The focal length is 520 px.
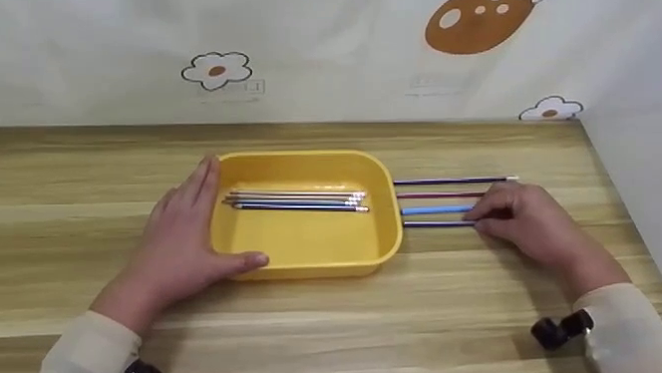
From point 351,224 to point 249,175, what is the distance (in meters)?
0.15

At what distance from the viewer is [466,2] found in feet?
1.94

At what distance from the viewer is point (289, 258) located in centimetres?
66.5

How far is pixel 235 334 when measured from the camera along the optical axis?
2.012ft

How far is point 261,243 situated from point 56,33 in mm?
348

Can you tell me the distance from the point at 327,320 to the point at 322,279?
4.9cm

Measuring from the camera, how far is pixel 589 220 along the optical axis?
76.4 cm

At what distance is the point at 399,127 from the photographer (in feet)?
2.68

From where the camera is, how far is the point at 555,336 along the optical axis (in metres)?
0.60

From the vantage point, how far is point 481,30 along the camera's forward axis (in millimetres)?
637

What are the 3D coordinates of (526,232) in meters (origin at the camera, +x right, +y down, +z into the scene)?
(0.236, 0.054, 0.658)

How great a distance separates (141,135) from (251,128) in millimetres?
165

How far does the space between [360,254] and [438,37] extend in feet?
0.94

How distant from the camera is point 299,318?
63.4cm

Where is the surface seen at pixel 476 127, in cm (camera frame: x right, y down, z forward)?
(23.2, -9.5, 84.5)

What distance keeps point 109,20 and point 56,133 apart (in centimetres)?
28.1

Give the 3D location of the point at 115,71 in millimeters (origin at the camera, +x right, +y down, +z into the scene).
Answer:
(-269, -143, 624)

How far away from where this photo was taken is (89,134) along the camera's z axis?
752mm
